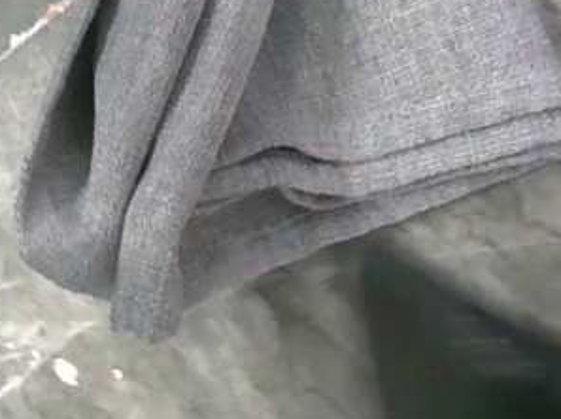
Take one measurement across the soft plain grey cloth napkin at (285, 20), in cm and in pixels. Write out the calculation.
True size ≈ 9.4 cm
Endpoints: (85, 20), (539, 20)
Size in the image = 539 - 85 = 454 px
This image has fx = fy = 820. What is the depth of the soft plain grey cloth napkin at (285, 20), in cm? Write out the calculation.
Distance from the camera = focal length × true size / size in the image = 820 × 9.4 / 454 = 17.0 cm
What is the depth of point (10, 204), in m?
0.23
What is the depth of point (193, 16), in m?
0.17
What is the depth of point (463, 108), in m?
0.17
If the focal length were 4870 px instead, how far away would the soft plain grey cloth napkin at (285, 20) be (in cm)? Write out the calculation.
Distance from the camera = focal length × true size / size in the image = 4870 × 9.4 / 454 = 100.8 cm
